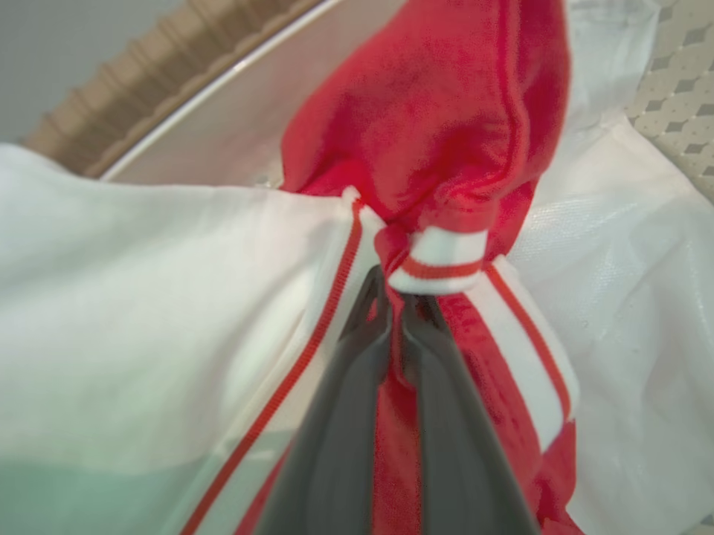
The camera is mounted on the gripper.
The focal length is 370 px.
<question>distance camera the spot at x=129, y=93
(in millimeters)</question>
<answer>70 mm</answer>
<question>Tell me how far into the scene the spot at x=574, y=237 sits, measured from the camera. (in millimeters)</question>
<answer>160 mm</answer>
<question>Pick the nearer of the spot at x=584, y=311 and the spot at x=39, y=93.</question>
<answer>the spot at x=584, y=311</answer>
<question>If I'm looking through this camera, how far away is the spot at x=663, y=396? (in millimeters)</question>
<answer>149 mm</answer>
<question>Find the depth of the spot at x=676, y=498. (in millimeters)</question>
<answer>144 mm</answer>
